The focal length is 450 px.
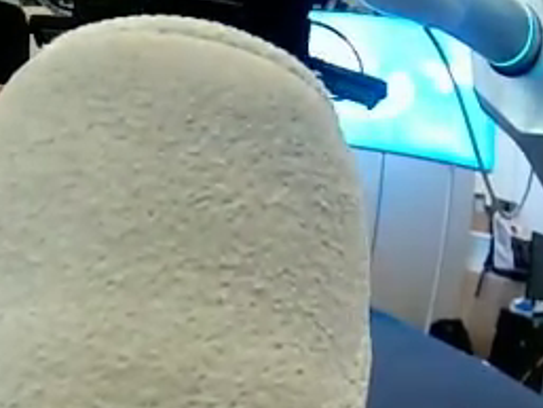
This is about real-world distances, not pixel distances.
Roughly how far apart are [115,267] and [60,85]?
0.094 ft

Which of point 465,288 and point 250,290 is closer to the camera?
point 250,290

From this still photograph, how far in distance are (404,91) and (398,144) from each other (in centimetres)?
24.2

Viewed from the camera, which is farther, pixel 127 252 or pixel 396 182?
pixel 396 182

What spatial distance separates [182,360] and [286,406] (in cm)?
1.5

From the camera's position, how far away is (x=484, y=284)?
9.017 feet

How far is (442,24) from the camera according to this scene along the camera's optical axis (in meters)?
0.523

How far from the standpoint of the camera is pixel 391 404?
0.259m

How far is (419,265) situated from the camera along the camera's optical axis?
2763 millimetres

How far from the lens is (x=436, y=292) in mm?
2729

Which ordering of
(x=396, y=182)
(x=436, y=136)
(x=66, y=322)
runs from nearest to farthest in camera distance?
(x=66, y=322), (x=436, y=136), (x=396, y=182)

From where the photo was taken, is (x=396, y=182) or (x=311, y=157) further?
(x=396, y=182)

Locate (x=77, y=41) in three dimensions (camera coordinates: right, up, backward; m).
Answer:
(-0.028, 0.027, -0.062)

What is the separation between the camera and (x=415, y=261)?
2754mm

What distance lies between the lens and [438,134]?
187.1cm

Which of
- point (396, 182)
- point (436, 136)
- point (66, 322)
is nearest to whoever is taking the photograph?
point (66, 322)

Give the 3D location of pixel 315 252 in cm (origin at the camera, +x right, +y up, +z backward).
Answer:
(0.6, -0.6, -6.0)

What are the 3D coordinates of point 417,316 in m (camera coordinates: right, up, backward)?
(0.992, -0.662, -2.786)

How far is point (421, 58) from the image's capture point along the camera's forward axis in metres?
1.891

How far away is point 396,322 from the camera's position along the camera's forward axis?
1.636 feet

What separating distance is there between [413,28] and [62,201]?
2.150 metres

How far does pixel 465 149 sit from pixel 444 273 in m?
1.244
